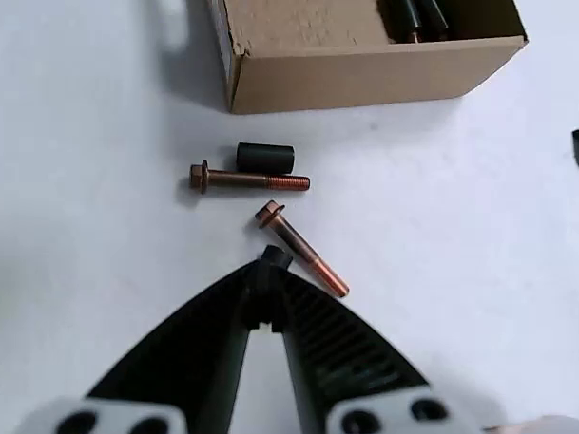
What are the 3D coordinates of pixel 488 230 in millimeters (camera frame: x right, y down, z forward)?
(139, 9, 300)

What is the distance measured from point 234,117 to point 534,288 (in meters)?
0.23

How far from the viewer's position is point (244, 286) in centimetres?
12.0

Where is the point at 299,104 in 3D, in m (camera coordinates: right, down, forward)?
(0.007, -0.073, 0.279)

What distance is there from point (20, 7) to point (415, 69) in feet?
0.82

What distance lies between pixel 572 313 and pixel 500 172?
11.0cm

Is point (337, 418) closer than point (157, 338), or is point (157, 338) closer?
point (337, 418)

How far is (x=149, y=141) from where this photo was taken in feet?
0.85

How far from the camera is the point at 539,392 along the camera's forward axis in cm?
27.7

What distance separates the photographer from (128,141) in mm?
257

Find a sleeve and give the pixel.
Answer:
(276, 256)

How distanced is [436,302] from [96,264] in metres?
0.20

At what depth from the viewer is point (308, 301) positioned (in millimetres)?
113

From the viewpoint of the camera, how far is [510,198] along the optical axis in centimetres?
31.2

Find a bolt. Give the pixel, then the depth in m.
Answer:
(302, 248), 0.254 m

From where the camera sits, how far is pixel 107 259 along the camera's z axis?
23.6 centimetres

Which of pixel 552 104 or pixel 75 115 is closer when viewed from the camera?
pixel 75 115

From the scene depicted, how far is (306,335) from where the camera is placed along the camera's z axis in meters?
0.10

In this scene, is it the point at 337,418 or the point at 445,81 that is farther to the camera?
the point at 445,81
